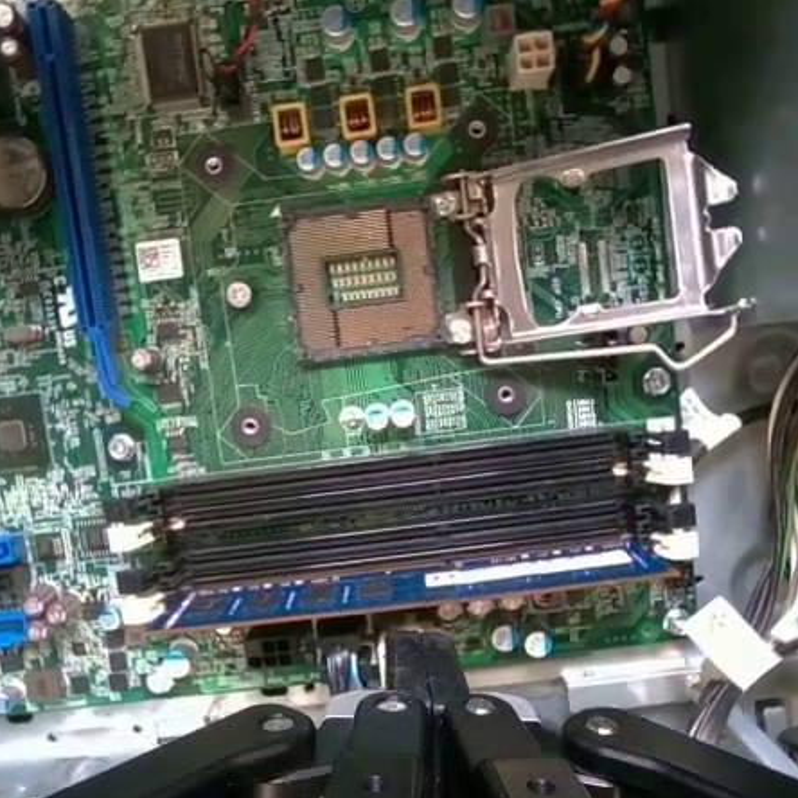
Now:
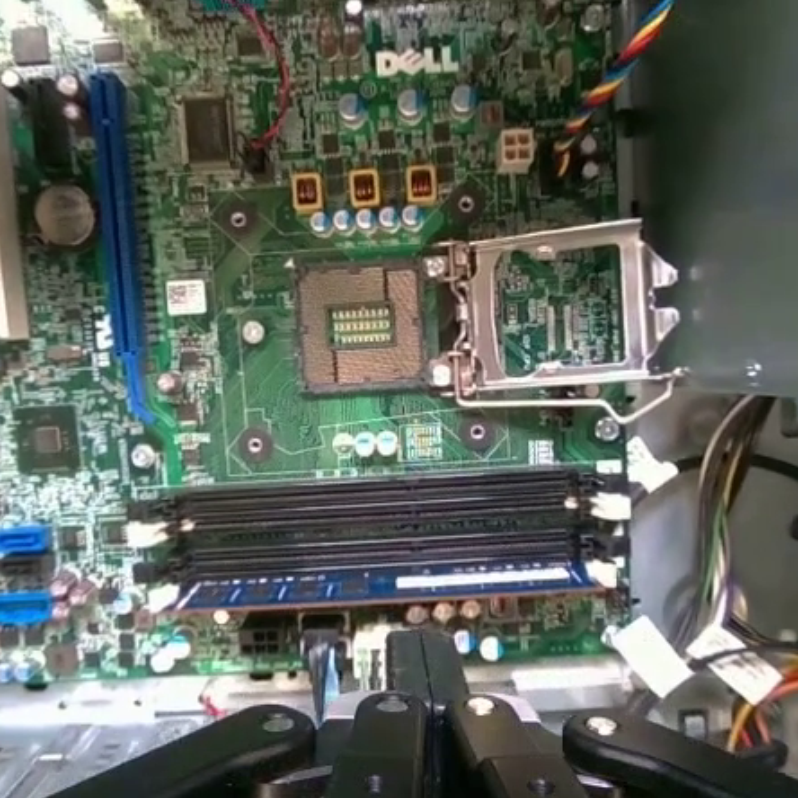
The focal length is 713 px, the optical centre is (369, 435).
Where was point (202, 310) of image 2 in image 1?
[178, 273]
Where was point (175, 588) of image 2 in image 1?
[167, 598]
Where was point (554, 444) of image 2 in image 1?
[596, 403]
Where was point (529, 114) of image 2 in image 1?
[544, 18]
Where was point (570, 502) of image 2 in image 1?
[619, 468]
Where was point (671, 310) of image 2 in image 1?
[732, 229]
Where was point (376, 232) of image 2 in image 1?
[374, 169]
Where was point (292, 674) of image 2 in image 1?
[309, 687]
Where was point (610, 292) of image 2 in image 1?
[650, 221]
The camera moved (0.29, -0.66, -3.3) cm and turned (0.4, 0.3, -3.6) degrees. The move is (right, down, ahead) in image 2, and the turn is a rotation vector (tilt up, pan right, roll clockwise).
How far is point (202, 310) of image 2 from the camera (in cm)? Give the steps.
Match in image 1: (178, 273)
Lens distortion: small
Corrected for the turn = (178, 273) rotated by (-0.4, -0.3, 3.6) degrees = (185, 266)
Parallax in y = 266 - 310 = -44 px
Pixels from centre = 266 - 435 = -169 px
Depth = (focal length * move down - pixels from centre * move ahead) / parallax = (713 * (-0.66) - (-169) * (-3.3)) / (-44) = (-470.58 - 557.7) / (-44) = -1028.28 / (-44) = 23.4 cm
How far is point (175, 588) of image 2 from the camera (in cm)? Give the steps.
Match in image 1: (167, 598)
Lens distortion: small
Corrected for the turn = (167, 598) rotated by (-0.4, -0.3, 3.6) degrees = (153, 590)
Parallax in x = 153 - 175 = -22 px
Pixels from centre = 153 - 369 = -216 px
Depth = (focal length * move right - pixels from centre * move ahead) / parallax = (713 * 0.29 - (-216) * (-3.3)) / (-22) = (206.77 - 712.8) / (-22) = -506.03 / (-22) = 23.0 cm
